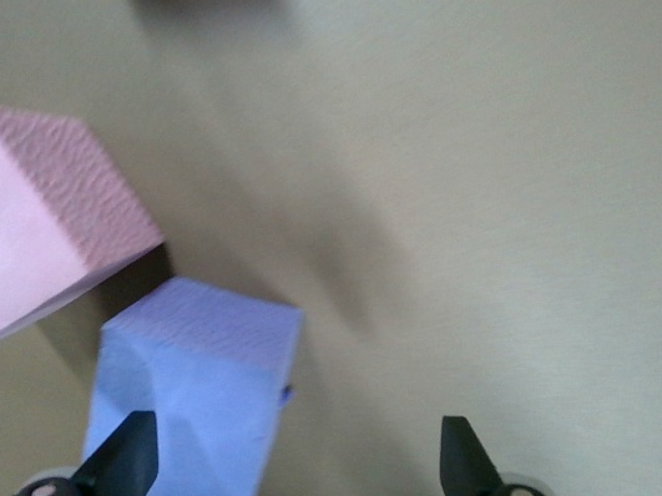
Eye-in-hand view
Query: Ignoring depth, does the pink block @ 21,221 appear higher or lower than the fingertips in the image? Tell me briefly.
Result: In the image, the pink block @ 21,221 appears higher than the fingertips.
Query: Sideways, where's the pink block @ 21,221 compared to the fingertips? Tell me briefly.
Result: About 3.4 inches left.
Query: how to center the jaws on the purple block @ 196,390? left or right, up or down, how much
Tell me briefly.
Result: Move 1.3 inches left and 0.8 inches up.
